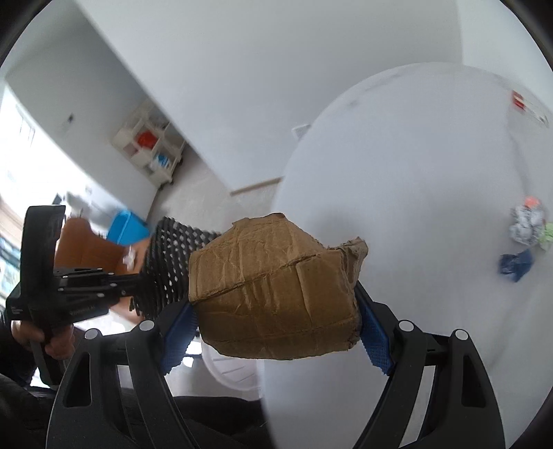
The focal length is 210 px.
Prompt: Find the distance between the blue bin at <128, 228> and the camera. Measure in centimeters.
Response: 150.1 centimeters

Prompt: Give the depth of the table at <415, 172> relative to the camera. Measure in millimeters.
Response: 268 millimeters

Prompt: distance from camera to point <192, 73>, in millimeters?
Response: 733 millimeters

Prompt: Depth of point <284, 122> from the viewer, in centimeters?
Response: 101.0 centimeters

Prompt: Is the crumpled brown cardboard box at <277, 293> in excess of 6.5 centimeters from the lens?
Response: Yes

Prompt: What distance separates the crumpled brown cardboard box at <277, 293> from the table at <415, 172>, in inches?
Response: 11.8 inches

